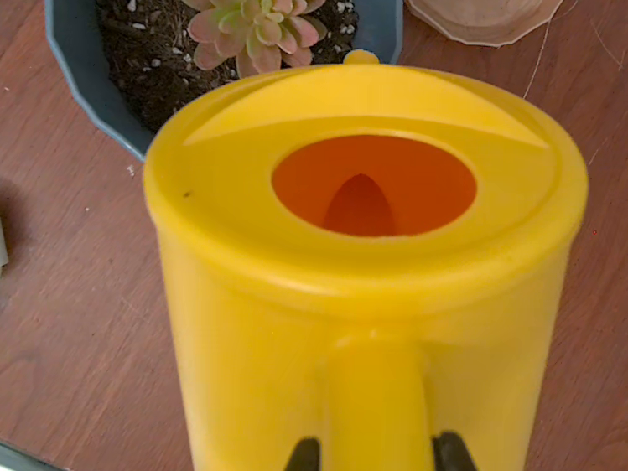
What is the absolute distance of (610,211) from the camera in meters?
0.405

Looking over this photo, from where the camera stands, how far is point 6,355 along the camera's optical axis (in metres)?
0.357

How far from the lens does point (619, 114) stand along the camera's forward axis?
0.390m

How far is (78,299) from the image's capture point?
358mm

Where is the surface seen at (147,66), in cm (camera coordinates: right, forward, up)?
(-7.4, 25.8, 7.3)

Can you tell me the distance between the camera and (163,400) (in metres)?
0.377

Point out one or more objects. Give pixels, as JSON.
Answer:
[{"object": "yellow watering can", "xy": [363, 284]}]

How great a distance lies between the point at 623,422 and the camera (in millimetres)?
443

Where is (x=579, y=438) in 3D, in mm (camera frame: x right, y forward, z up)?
(208, 439, -144)

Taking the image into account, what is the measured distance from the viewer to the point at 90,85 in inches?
8.89

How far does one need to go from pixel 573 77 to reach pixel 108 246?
0.327 meters

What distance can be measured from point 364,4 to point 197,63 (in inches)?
3.12

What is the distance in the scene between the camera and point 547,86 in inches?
14.83

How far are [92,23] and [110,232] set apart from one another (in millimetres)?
134
